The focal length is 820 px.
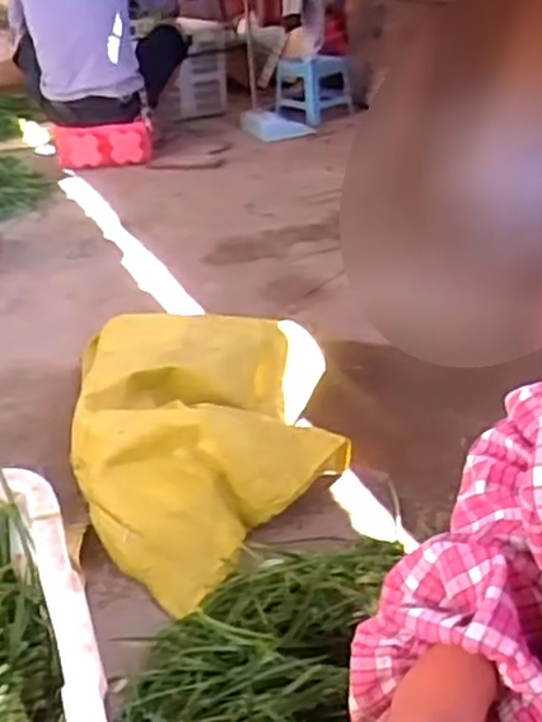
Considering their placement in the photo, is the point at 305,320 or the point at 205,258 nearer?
the point at 305,320

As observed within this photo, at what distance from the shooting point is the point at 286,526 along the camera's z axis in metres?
1.25

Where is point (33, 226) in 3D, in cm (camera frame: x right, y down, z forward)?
(-72.8, -41.0, 254.7)

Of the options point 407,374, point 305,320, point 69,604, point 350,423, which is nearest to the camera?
point 69,604

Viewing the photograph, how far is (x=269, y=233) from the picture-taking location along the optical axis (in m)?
2.36

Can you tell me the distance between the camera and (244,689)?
34.52 inches

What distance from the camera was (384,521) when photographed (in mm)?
1236

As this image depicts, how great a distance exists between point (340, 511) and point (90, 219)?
165.0 cm

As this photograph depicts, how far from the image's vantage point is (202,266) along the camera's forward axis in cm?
219.4

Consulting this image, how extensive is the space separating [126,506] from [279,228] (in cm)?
133.0

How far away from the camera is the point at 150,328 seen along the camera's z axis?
152.2cm

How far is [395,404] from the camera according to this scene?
153.3 cm

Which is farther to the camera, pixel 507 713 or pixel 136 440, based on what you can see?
pixel 136 440

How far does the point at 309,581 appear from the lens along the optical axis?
0.99 meters

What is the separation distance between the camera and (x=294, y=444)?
50.87 inches

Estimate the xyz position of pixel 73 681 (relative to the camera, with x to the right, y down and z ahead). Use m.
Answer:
(-0.140, 0.227, 0.567)

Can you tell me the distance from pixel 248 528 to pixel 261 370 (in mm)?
322

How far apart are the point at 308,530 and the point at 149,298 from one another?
3.166 ft

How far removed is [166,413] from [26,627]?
0.53 meters

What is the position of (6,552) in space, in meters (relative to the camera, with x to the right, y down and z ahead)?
(-0.265, 0.192, 0.814)

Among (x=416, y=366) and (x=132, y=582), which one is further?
(x=416, y=366)

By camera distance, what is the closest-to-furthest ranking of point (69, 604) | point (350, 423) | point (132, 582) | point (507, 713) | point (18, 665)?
1. point (507, 713)
2. point (69, 604)
3. point (18, 665)
4. point (132, 582)
5. point (350, 423)

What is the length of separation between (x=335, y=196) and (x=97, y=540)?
5.326 feet
